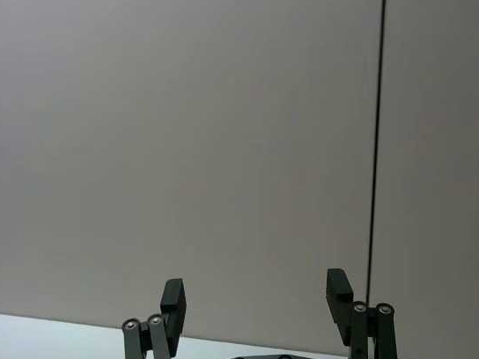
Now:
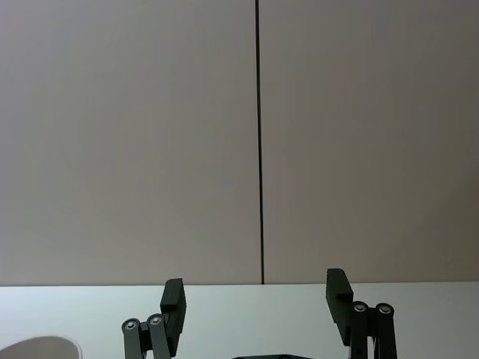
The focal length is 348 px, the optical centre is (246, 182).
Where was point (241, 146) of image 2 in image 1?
[351, 196]
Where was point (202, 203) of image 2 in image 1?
[300, 257]
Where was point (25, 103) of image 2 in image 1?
[129, 141]
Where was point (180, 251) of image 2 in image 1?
[271, 308]
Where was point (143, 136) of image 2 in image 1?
[243, 180]
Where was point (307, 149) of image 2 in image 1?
[431, 203]
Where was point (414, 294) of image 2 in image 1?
out of view
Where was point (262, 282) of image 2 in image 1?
hidden
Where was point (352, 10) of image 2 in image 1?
out of view
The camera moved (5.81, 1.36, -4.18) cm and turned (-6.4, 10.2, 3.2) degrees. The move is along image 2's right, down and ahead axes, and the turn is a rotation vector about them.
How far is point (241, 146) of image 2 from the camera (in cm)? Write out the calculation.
Same point in image 1: (351, 196)
Lens distortion: small
Without the rotation = (351, 196) rotated by (6.4, -10.2, -3.2) degrees = (286, 153)
Parallax in x = 286 - 241 = 45 px
Pixels from centre = 286 - 246 = 40 px
Depth = (focal length * move right - pixels from centre * move ahead) / parallax = (348 * 5.81 - 40 * (-4.18)) / 45 = (2021.88 - (-167.2)) / 45 = 2189.08 / 45 = 48.6 cm
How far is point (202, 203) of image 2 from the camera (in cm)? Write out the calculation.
Same point in image 1: (300, 257)
Lens distortion: small
Without the rotation = (300, 257) rotated by (6.4, -10.2, -3.2) degrees = (240, 215)
Parallax in x = 240 - 202 = 38 px
Pixels from centre = 240 - 246 = -6 px
Depth = (focal length * move right - pixels from centre * move ahead) / parallax = (348 * 5.81 - (-6) * (-4.18)) / 38 = (2021.88 - 25.08) / 38 = 1996.8 / 38 = 52.5 cm
